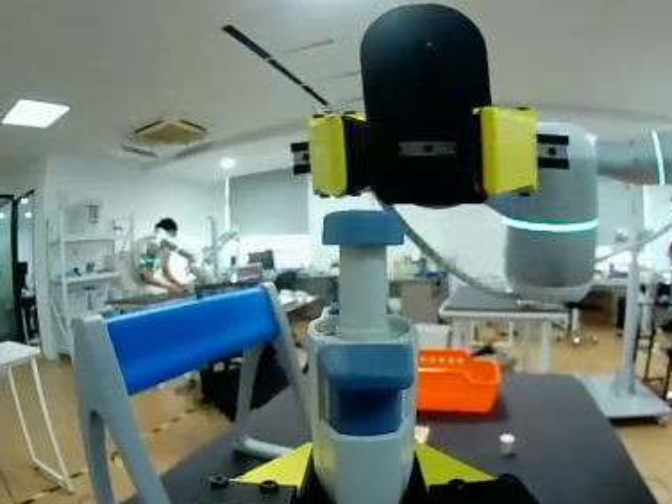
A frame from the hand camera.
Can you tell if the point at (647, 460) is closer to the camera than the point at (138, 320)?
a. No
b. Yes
a. No
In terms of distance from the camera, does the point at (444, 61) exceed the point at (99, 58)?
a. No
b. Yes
a. No
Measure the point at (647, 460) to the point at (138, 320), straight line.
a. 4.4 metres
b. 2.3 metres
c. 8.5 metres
b. 2.3 metres
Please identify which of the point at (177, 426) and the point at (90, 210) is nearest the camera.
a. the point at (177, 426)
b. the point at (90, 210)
a. the point at (177, 426)
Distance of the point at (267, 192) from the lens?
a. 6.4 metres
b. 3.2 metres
a. 6.4 metres
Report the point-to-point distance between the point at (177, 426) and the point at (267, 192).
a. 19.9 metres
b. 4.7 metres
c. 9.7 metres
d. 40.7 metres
b. 4.7 metres
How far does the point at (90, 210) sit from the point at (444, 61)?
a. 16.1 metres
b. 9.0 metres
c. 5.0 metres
c. 5.0 metres
